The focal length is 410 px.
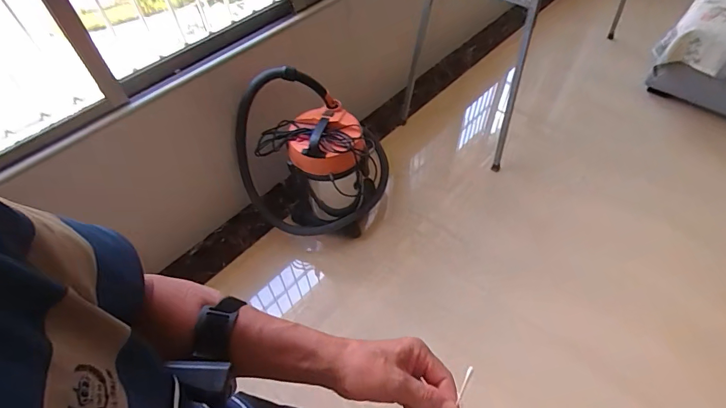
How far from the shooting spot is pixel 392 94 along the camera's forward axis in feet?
6.972

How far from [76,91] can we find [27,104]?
15.4 centimetres

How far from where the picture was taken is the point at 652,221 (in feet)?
5.936

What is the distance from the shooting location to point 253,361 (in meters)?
0.405

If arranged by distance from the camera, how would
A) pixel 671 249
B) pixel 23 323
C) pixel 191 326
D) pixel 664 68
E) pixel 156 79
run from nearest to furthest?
pixel 23 323, pixel 191 326, pixel 156 79, pixel 671 249, pixel 664 68

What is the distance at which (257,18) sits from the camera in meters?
1.439

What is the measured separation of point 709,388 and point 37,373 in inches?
81.33

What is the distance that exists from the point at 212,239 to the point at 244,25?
884mm

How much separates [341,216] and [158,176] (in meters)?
0.718

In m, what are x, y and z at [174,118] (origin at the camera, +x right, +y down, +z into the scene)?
(-0.669, -0.304, 1.440)

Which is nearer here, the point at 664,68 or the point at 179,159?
the point at 179,159

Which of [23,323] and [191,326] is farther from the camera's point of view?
[191,326]

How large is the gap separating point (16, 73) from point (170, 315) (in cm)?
145.8

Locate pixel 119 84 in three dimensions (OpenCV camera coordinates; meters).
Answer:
(-0.727, -0.357, 1.215)

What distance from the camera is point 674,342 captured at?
1627mm

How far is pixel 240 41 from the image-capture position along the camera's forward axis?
4.629 feet

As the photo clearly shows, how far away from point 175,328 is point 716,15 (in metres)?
2.562

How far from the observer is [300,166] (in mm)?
1478

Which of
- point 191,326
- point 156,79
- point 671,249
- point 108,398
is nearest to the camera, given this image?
point 108,398

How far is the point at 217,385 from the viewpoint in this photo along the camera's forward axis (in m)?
0.375

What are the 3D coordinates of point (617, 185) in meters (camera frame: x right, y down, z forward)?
(1.253, -0.089, 2.003)

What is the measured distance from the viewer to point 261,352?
40.5cm
